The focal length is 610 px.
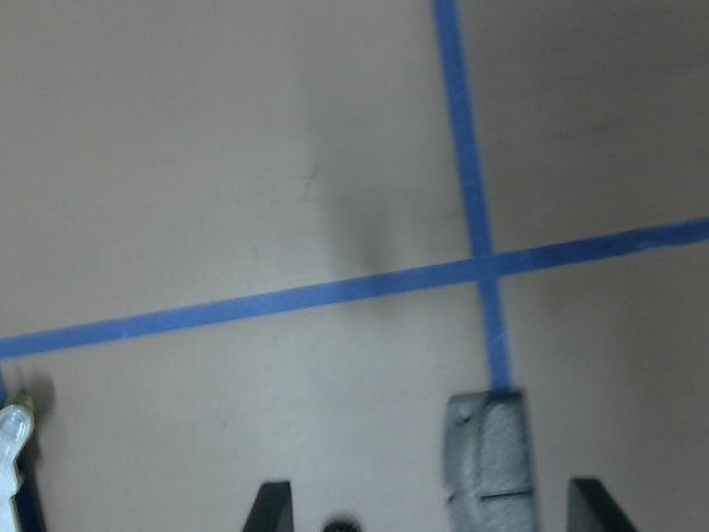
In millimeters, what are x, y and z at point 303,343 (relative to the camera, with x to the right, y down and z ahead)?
(-23, 36, 282)

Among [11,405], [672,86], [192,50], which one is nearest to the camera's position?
[672,86]

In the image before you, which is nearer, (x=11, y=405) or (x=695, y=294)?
(x=695, y=294)

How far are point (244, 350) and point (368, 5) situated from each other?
0.162m

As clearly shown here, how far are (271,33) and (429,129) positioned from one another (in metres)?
0.080

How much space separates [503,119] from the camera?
0.262m

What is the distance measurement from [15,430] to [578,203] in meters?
0.277

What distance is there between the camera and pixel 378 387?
0.279 metres

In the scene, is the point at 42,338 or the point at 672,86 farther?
the point at 42,338

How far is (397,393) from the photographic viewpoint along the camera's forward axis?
0.913ft

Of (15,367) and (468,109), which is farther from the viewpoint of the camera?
(15,367)

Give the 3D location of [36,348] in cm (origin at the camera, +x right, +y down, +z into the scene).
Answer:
(-15.2, 4.0, 29.9)

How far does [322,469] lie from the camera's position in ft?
0.943

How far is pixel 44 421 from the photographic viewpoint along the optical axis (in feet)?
0.996

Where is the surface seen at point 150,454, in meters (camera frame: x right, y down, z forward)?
(-0.099, 0.091, 0.298)

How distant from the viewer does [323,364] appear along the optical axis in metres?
0.282

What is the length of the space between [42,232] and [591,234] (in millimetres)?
250

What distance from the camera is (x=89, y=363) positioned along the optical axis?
0.973 feet

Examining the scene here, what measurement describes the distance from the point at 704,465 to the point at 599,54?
0.186m

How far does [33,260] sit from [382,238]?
0.543 feet

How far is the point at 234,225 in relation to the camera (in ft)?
0.923

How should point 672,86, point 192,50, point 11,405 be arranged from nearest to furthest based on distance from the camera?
point 672,86 < point 192,50 < point 11,405

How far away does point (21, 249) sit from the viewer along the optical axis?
296 millimetres
